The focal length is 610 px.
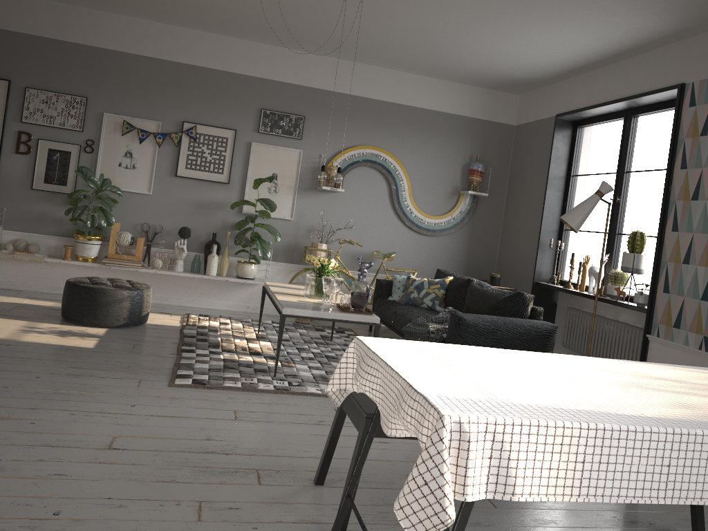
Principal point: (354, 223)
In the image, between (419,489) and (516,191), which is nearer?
(419,489)

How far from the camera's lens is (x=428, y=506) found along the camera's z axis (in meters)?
1.29

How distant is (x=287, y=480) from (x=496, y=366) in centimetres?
128

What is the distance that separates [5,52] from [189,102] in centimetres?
187

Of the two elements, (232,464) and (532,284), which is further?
(532,284)

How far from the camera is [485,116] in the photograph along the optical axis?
748cm

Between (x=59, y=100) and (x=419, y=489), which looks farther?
(x=59, y=100)

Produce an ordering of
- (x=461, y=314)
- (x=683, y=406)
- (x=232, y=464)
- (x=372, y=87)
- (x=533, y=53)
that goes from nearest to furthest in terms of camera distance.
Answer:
(x=683, y=406) → (x=232, y=464) → (x=461, y=314) → (x=533, y=53) → (x=372, y=87)

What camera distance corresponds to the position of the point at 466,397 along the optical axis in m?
1.50

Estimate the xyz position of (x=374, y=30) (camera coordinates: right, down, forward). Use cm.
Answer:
(19, -184, 583)

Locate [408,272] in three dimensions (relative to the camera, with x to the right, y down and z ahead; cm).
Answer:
(66, 59, 733)

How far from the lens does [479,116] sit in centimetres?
746

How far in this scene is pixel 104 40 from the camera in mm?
6443

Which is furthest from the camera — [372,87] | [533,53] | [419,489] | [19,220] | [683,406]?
[372,87]

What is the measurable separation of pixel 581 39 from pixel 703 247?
2.03 meters

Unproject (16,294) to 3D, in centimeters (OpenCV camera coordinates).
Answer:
(-333, 70, 603)

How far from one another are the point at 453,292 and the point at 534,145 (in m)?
2.23

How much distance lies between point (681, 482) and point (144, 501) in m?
1.87

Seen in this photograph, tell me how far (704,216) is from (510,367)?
338 cm

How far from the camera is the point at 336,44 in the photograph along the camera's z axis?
6.46 m

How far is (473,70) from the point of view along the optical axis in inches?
265

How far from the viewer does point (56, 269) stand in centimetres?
641

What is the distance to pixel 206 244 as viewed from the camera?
6622 mm
